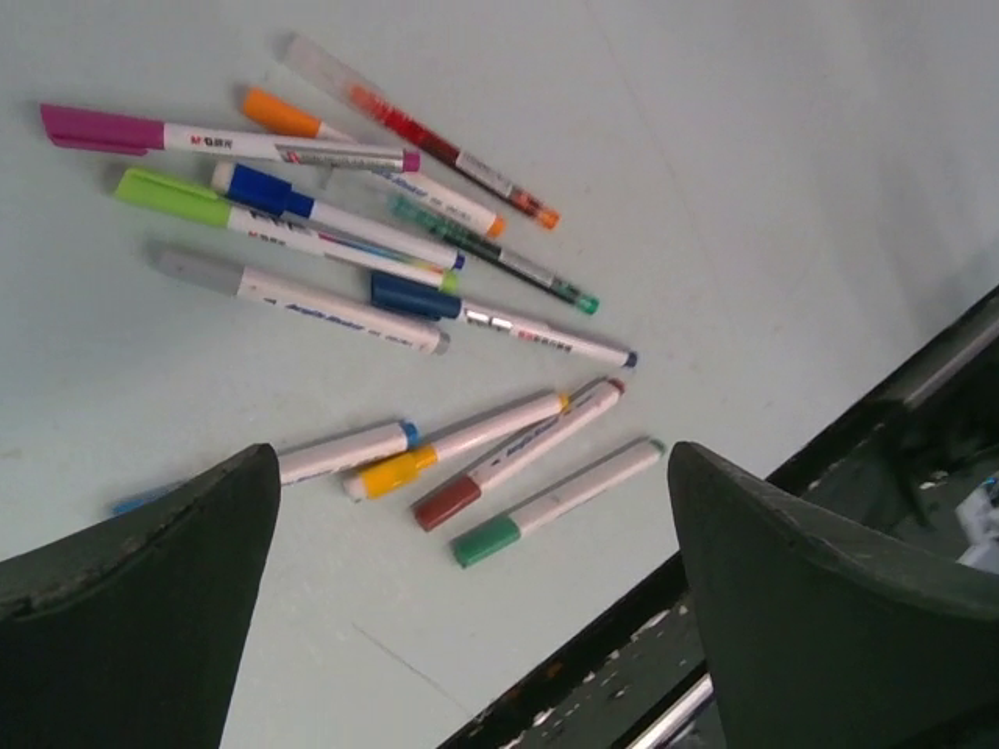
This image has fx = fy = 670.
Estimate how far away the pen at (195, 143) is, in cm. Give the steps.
Real size ≈ 13.6 cm
Edges: (45, 124), (413, 171)
Size in the image = √((413 - 45)² + (171 - 124)²) = 371 px
Depth = focal length · real size / size in the image = 670 · 13.6 / 371 = 24.6 cm
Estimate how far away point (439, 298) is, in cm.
29.9
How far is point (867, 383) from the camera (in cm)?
42.5
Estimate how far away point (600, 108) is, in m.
0.35
